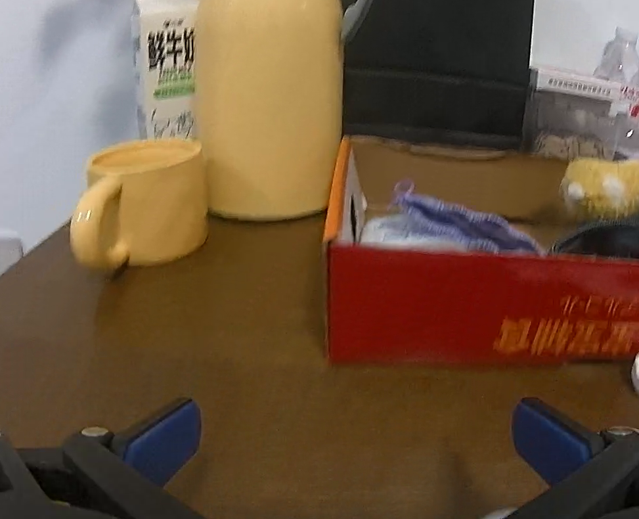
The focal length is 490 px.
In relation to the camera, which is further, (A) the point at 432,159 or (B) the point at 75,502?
(A) the point at 432,159

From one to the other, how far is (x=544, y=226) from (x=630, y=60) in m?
0.334

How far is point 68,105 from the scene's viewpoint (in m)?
0.694

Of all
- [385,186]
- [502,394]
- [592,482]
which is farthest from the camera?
[385,186]

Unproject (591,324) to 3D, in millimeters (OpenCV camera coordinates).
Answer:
(143, 33, 229)

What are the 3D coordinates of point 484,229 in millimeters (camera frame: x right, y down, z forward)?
(94, -18, 270)

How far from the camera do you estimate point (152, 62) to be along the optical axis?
47.3cm

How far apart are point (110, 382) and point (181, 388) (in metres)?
0.041

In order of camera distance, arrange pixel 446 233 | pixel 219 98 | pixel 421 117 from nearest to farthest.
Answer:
1. pixel 446 233
2. pixel 219 98
3. pixel 421 117

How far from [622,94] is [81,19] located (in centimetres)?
78.9

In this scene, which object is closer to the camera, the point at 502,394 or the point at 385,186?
the point at 502,394

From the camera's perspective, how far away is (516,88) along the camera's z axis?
494 mm

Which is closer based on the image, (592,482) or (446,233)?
(592,482)

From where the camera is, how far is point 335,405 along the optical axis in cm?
22.8

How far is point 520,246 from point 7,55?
84.2 centimetres

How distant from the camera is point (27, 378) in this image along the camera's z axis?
0.240 meters

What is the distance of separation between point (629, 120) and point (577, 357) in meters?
0.475

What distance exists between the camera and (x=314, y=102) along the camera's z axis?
41.2 cm

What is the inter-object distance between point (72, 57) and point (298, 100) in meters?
0.491

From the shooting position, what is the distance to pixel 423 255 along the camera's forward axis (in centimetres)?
22.0

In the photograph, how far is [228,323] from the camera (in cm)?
29.5

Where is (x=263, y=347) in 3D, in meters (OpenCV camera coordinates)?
(-0.032, 0.049, 0.272)

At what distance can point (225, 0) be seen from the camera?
0.367 meters
